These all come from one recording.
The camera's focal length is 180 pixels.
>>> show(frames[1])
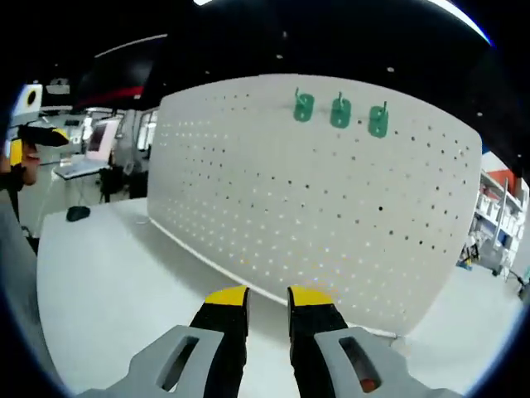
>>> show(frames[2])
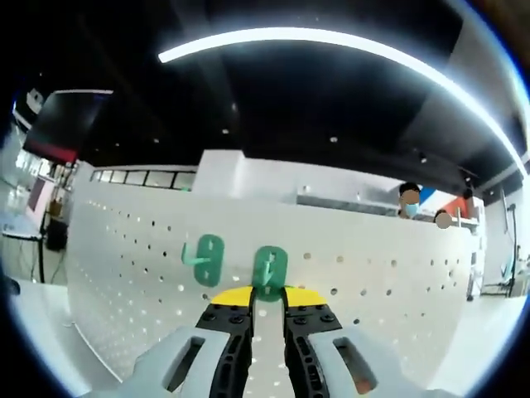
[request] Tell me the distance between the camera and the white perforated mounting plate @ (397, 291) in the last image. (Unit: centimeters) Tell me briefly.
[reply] Its depth is about 10.7 centimeters.
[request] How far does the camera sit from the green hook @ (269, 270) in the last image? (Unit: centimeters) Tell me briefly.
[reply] It's 12.8 centimeters away.
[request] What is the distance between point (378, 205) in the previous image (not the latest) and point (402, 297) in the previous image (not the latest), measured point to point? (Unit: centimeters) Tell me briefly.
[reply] That's roughly 15.7 centimeters.
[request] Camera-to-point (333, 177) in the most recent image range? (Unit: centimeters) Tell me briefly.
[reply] Approximately 268.4 centimeters.
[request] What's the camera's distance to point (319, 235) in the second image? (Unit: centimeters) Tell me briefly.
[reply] I'd estimate 13.1 centimeters.
